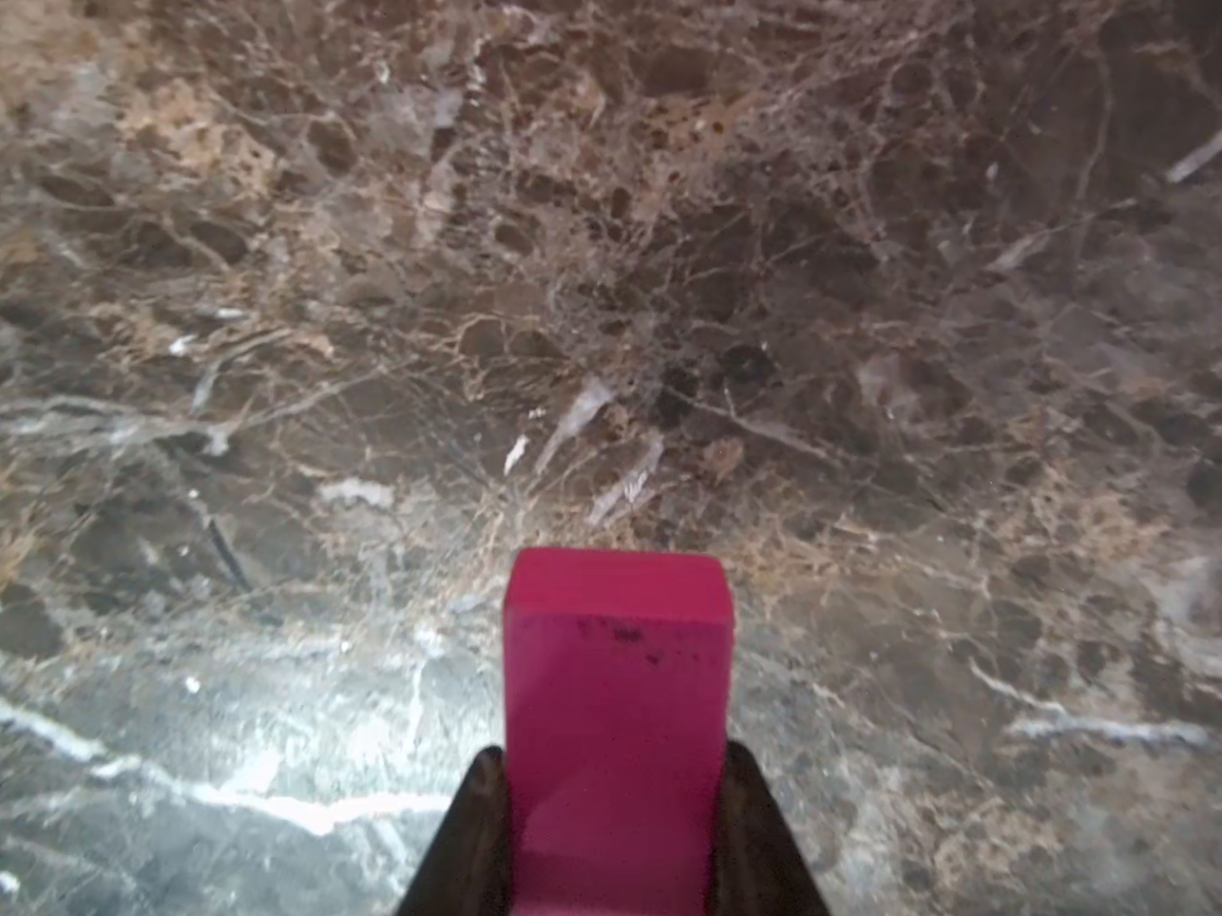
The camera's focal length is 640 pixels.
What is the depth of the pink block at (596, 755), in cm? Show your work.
Actual span ≈ 2.7 cm
Edges: (505, 755), (722, 755)
Apparent span = 722 − 505 = 217 px
Depth = focal length × actual span / apparent span = 640 × 2.7 / 217 = 8.0 cm
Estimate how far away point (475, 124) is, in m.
0.13
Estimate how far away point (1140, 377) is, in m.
0.14
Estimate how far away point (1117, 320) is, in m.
0.14
